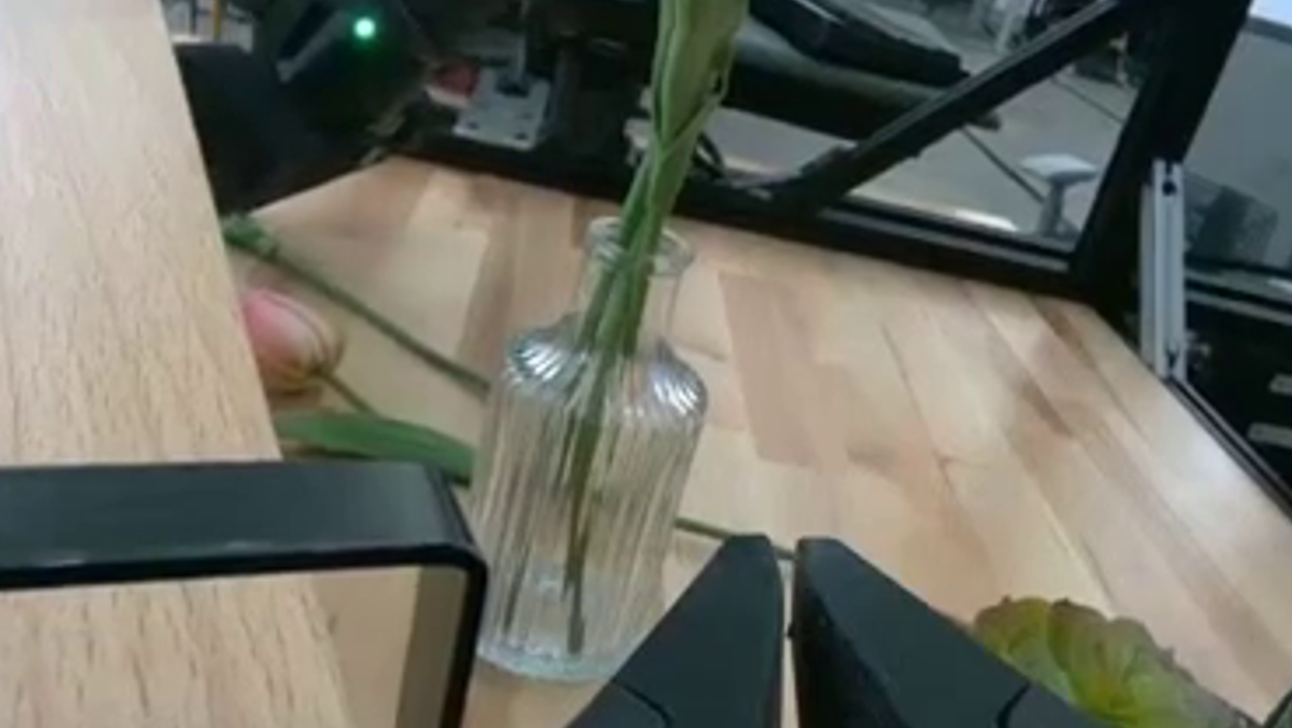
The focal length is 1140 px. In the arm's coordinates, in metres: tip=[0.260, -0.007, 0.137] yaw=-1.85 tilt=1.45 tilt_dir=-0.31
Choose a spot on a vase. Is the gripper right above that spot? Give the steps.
Vase: pixel (593, 407)
Where the gripper would land: (740, 726)
Gap right in the picture ~ -0.016 m
Gap up in the picture ~ 0.187 m
Picture right, in the arm's axes = (cos(yaw), sin(yaw)) = (cos(-1.85), sin(-1.85)) = (-0.276, -0.961)
Picture up, in the arm's axes = (-sin(yaw), cos(yaw)) = (0.961, -0.276)
Move = gap right * picture right + gap up * picture up = -0.016 * (-0.276, -0.961) + 0.187 * (0.961, -0.276) = (0.184, -0.036) m
Target = tip + move = (0.260, -0.007) + (0.184, -0.036) = (0.444, -0.043) m
Distance to move = sqrt(0.184**2 + (-0.036)**2) = 0.187 m
Lined up (within 0.02 m)? 0.187 >= 0.02, so no
